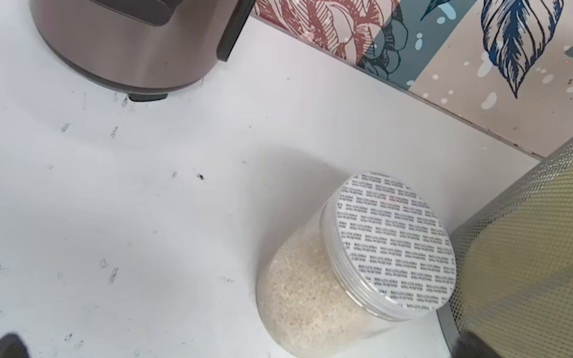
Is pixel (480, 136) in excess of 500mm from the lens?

yes

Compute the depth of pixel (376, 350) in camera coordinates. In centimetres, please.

37.8cm

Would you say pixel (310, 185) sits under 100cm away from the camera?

yes

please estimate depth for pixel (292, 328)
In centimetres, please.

31.7cm

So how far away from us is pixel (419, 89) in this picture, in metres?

0.656m

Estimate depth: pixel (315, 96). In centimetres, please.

51.2cm

